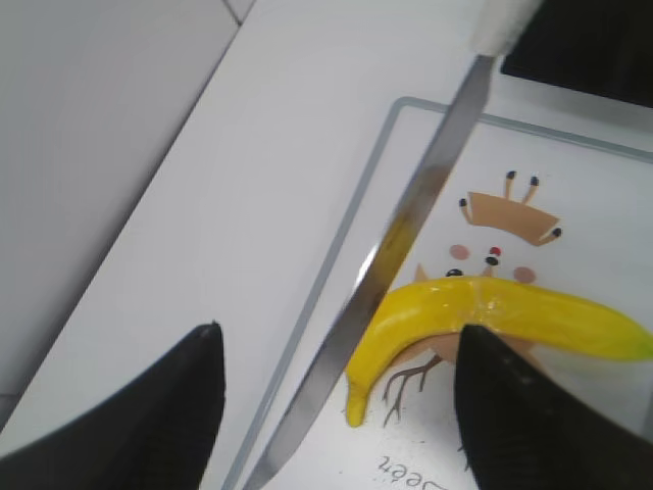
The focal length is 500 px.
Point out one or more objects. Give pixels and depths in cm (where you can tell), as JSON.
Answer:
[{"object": "blade", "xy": [408, 221]}, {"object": "banana", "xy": [495, 312], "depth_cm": 29.4}]

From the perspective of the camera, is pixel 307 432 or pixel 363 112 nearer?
pixel 307 432

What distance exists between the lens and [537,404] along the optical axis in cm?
8.4

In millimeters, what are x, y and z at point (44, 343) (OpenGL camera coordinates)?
(-242, -96, -428)

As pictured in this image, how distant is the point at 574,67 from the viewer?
1.204ft

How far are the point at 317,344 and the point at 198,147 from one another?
8.11 inches

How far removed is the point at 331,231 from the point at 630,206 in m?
0.199

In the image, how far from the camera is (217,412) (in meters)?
0.114

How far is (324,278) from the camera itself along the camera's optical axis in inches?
14.23

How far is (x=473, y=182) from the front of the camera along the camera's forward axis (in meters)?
0.359

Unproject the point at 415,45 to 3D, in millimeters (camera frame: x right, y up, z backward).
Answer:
(71, 151, -411)

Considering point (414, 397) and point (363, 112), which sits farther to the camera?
point (363, 112)

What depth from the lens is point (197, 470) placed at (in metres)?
0.102

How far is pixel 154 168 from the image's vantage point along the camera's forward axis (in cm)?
45.3

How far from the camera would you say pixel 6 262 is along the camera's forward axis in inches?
14.69

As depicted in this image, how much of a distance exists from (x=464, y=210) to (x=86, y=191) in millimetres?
296

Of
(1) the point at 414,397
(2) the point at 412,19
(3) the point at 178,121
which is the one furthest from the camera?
(3) the point at 178,121

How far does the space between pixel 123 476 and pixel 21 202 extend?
1.187ft
